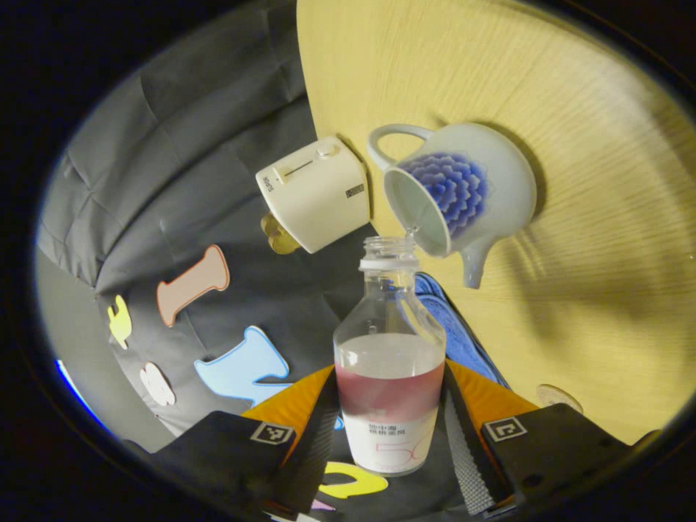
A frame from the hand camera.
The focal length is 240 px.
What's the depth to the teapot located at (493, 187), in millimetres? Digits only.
97

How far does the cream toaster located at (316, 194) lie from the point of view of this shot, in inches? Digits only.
13.7

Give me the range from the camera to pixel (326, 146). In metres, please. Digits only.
0.337

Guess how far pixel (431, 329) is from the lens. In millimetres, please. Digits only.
112

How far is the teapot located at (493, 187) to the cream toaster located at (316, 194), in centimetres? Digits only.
28.9

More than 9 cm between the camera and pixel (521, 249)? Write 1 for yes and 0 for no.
1

